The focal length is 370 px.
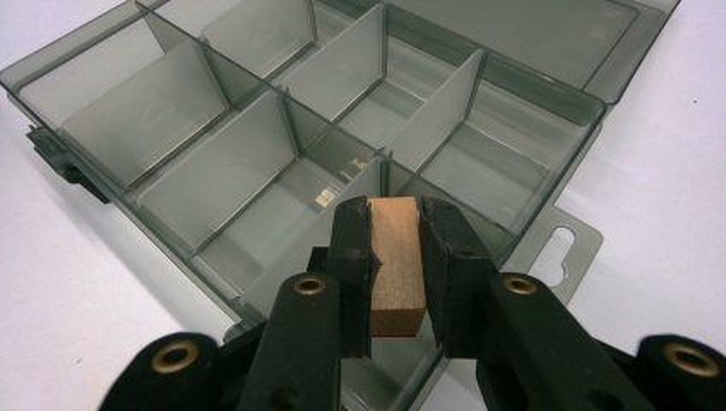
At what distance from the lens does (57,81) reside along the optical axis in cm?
16.0

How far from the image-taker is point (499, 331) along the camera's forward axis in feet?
0.202

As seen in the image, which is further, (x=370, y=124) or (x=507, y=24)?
(x=507, y=24)

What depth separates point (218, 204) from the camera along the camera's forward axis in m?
0.144

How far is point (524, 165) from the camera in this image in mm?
163

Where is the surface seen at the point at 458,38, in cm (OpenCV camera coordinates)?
(3.7, -6.5, 14.5)

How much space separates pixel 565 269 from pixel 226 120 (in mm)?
160

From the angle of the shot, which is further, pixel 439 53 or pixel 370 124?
pixel 370 124

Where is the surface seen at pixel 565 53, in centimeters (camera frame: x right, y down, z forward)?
(10.7, -7.9, 19.4)

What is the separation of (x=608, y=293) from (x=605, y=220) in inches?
1.23

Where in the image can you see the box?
[480,88]

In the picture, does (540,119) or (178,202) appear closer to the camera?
(178,202)

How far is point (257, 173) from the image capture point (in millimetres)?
153

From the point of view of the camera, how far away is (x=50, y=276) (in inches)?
5.87

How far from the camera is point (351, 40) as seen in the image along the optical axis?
15.3cm

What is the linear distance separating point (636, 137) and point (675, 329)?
8.6 centimetres

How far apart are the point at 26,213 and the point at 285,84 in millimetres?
133

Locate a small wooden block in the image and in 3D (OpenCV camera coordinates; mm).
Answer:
(398, 264), at (8, 14, 87)

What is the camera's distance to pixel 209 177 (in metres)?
0.132
